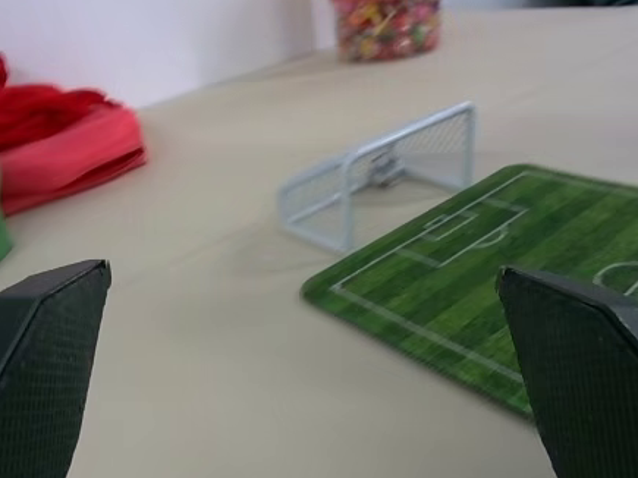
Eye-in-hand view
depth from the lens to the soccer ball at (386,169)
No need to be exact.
39 cm.

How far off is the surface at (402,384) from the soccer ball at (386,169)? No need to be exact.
Approximately 20 cm.

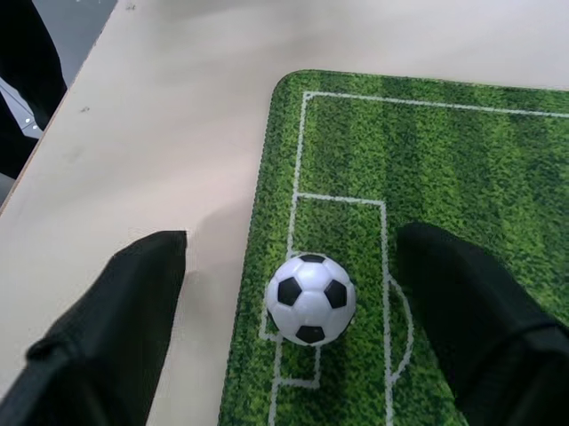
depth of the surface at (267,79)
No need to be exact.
15 cm.

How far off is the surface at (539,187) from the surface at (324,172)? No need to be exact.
Approximately 7 cm.

